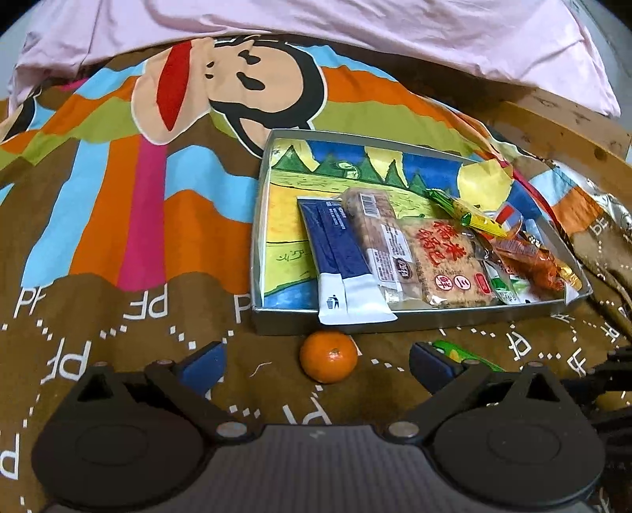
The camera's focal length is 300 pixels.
| the spot at pixel x=196, y=97 / the spot at pixel x=304, y=99 distance (centimetres) | 15.6 |
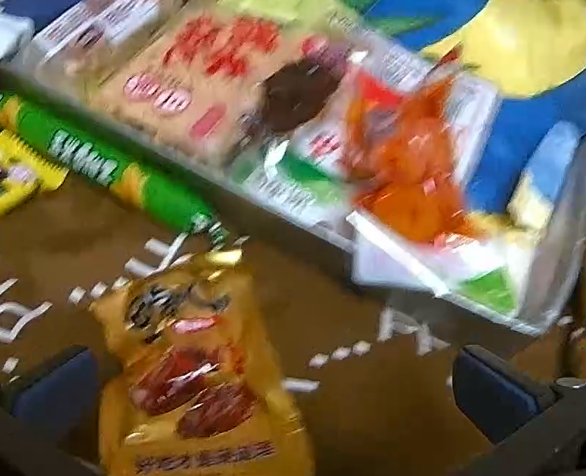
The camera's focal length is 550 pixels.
| the spot at pixel x=26, y=206 / the spot at pixel x=146, y=355 distance (centimetres) | 9.6 |
